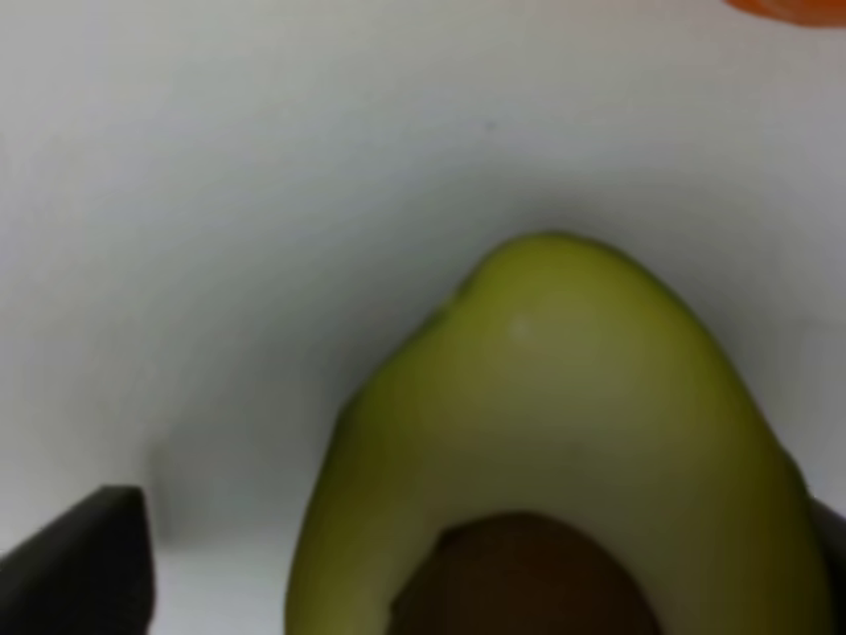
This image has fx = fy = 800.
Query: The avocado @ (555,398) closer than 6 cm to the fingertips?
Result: yes
